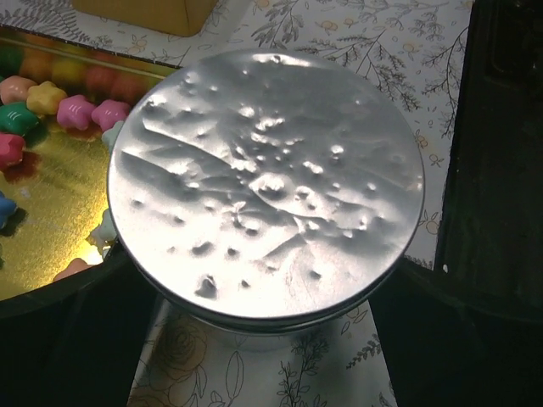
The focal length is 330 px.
**Question:** my fingertips and the round silver lid: how far apart? Round it. Answer in a sentence.
**Answer:** The round silver lid is 0.07 metres away.

